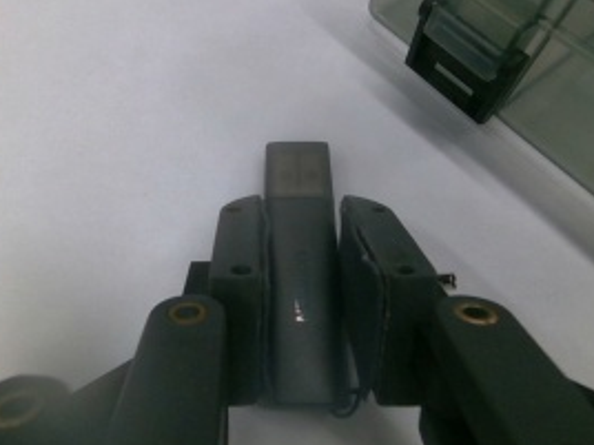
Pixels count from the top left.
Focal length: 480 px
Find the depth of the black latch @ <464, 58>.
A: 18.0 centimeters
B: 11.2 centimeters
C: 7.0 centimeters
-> B
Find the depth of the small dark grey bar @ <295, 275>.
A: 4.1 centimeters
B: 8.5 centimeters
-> B
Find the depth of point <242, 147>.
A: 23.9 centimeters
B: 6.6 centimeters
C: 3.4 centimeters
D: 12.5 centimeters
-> D
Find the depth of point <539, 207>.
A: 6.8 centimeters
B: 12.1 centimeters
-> B
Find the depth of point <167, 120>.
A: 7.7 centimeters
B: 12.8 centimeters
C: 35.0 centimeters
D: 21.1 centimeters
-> B
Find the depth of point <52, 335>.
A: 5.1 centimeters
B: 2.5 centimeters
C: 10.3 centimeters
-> C
